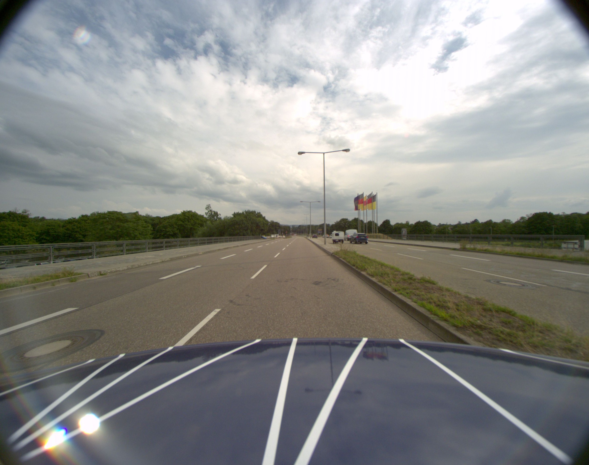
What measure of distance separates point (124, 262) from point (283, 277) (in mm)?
11212

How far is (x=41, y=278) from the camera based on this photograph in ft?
26.7

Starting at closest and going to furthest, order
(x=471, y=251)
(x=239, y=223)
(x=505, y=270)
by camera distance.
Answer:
(x=505, y=270), (x=471, y=251), (x=239, y=223)

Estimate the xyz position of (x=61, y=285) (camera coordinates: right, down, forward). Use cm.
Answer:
(-850, 182, 751)

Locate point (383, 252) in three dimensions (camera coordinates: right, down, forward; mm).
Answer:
(7334, 1491, 17351)

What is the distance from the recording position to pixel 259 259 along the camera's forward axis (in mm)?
13740

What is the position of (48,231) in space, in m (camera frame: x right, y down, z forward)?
(-79.47, -1.22, 66.49)

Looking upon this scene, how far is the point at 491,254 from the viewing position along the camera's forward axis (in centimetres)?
1537

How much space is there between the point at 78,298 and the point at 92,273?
4170 millimetres

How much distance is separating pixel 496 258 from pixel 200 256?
70.3ft

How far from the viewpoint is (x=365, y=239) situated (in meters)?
28.0

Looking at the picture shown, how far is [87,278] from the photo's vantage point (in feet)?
27.8

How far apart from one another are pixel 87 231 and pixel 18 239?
1614cm

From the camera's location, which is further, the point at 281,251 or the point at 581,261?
the point at 281,251

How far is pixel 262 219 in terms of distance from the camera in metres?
65.3

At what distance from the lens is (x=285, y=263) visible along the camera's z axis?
11315 millimetres

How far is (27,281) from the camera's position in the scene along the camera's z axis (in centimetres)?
716

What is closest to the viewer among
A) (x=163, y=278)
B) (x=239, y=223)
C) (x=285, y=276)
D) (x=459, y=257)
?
(x=285, y=276)

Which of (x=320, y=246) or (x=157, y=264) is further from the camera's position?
(x=320, y=246)

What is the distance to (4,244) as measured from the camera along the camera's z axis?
52815mm

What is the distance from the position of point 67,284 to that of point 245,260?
299 inches

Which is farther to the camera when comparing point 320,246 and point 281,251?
point 320,246

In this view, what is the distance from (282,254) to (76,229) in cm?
8666
